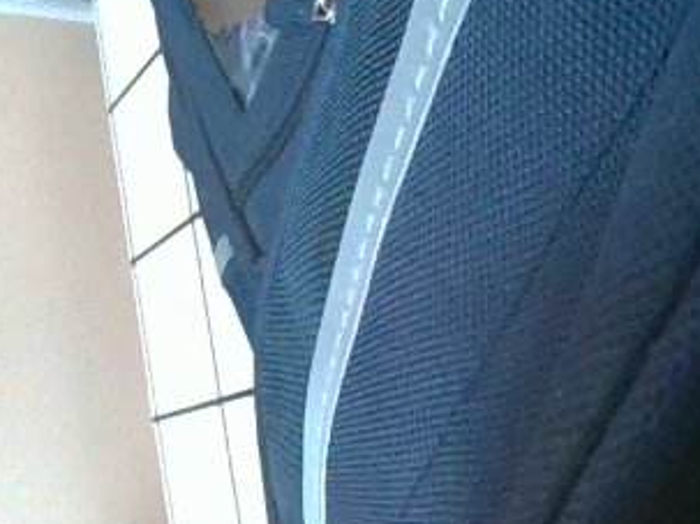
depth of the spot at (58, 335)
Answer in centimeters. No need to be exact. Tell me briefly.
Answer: 64 cm.
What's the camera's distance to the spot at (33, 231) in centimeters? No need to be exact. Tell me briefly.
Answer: Approximately 65 cm.
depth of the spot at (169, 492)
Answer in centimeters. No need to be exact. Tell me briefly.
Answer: It's roughly 57 cm from the lens.
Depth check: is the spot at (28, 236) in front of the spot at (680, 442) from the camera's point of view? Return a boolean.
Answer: false
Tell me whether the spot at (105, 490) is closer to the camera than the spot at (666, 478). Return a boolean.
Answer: false
